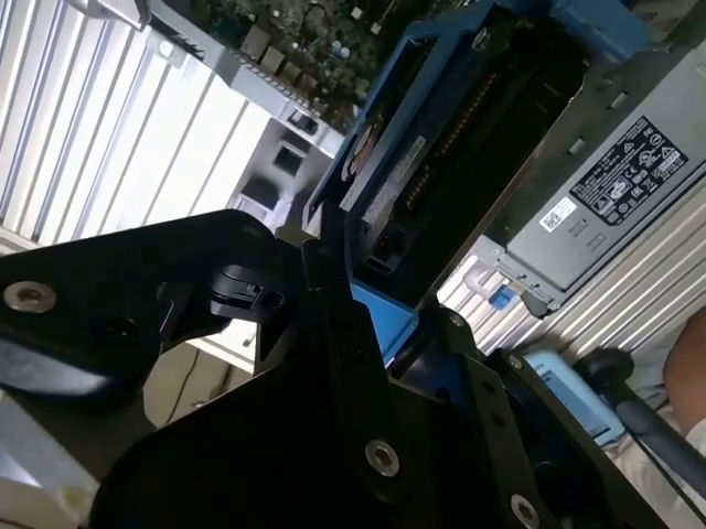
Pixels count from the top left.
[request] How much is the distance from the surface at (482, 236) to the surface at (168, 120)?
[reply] 33.8 cm.
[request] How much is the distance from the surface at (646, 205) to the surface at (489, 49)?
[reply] 26.0 cm.
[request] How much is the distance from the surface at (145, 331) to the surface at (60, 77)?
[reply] 48.3 cm.
